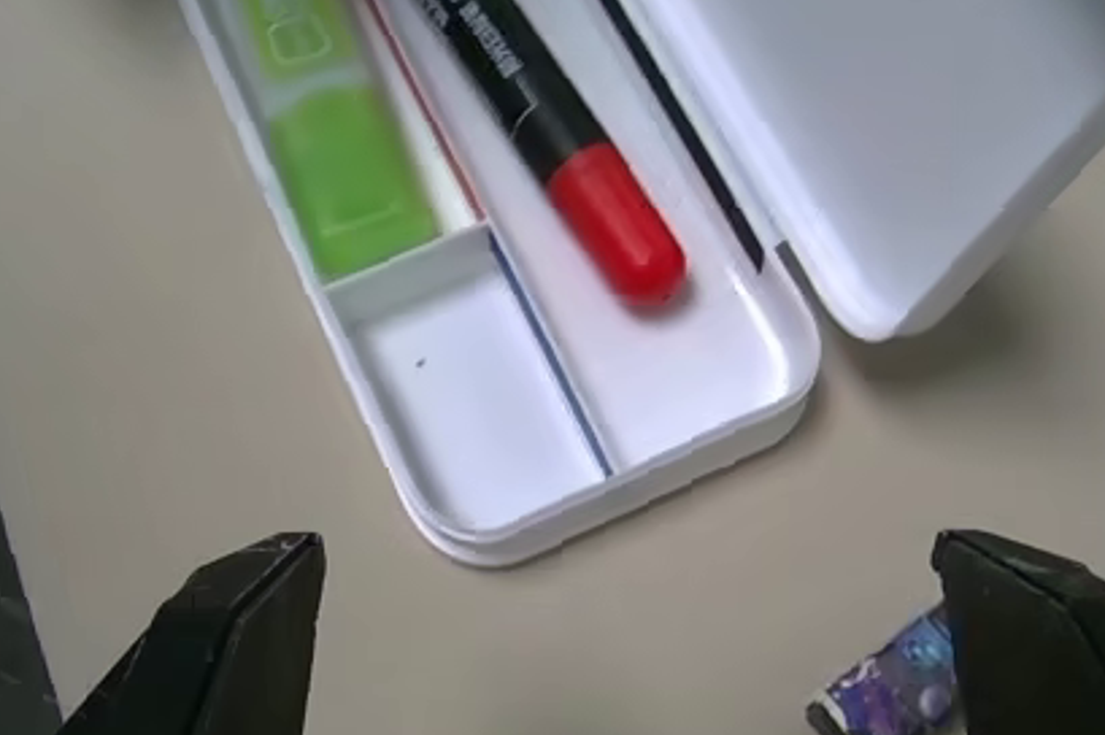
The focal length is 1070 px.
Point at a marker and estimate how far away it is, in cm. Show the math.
Position in the image: (552, 131)
Edge pixels: (488, 99), (553, 55)
Size in the image = √((553 − 488)² + (99 − 55)²) = 78 px
True size ≈ 1.6 cm
Distance from the camera = focal length × true size ÷ size in the image = 1070 × 1.6 ÷ 78 = 21.9 cm
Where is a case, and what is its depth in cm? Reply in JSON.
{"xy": [852, 66], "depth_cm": 18.6}
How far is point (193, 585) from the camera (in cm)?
10.4
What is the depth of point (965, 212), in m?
0.169
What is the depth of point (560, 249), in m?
0.223
